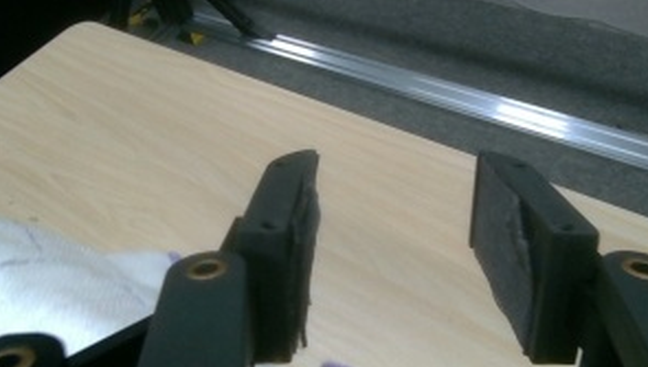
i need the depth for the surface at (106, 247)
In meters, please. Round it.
0.37 metres

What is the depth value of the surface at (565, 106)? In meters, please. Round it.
1.14 metres

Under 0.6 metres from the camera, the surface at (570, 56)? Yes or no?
no

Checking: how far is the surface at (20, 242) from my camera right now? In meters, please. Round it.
0.15 metres

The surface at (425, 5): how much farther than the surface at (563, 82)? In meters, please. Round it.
0.26 metres

